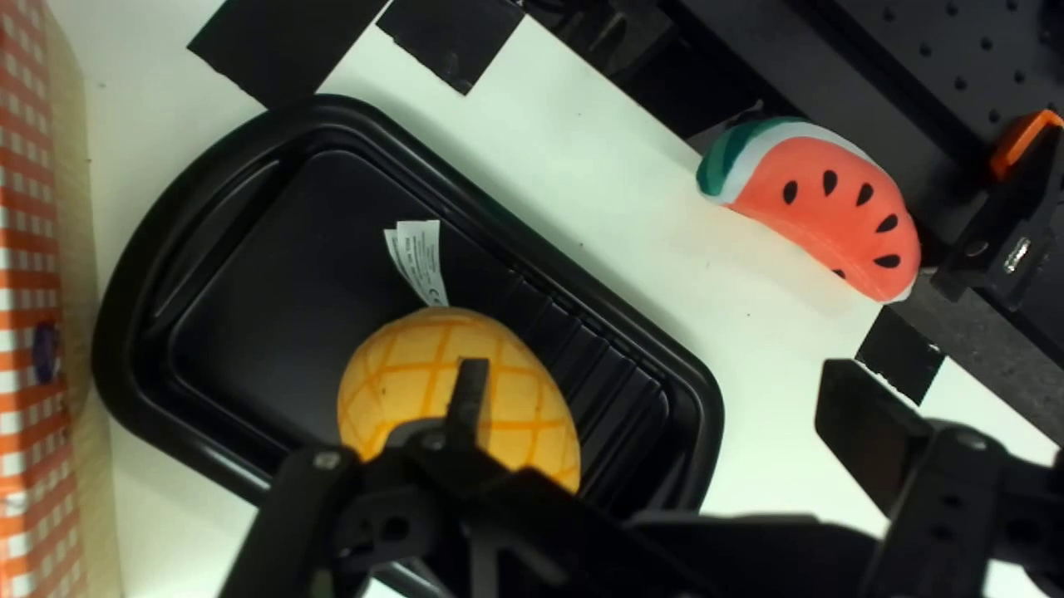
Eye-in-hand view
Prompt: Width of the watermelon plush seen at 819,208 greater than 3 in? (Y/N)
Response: N.

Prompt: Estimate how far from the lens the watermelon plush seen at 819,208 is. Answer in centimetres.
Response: ~27 cm.

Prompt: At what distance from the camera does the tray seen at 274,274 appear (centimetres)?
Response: ~26 cm.

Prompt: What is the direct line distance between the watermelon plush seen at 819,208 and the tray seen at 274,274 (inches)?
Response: ~9 in.

